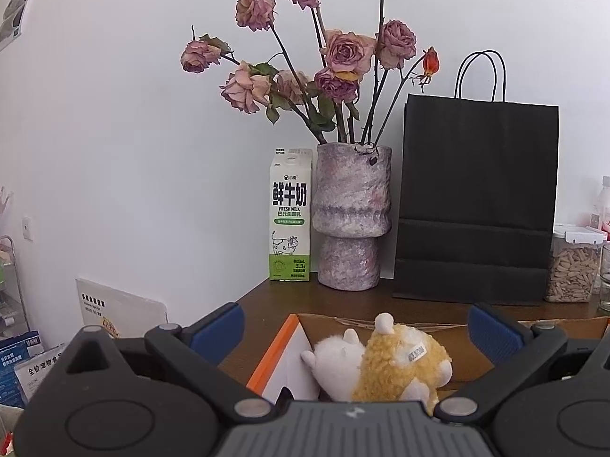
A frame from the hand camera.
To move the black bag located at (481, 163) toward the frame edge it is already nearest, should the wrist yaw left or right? left
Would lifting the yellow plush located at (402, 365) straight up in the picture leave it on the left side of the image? no
